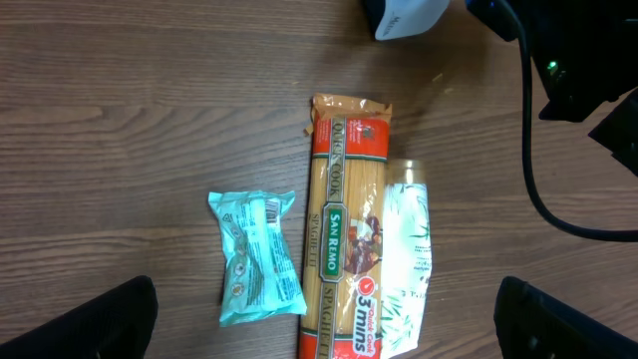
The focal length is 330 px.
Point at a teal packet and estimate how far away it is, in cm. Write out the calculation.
Position in the image: (262, 288)
Edge pixels: (251, 192), (263, 318)
Span in pixels = sqrt((263 - 251)**2 + (318 - 192)**2) = 127 px
Real span ~ 12.3 cm
Depth = focal length * real span / span in pixels = 330 * 12.3 / 127 = 32.0 cm
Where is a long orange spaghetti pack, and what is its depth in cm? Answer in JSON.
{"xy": [340, 335], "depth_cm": 31.0}
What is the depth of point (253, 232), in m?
0.313
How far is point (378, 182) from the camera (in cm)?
34.4
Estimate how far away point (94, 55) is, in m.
0.326
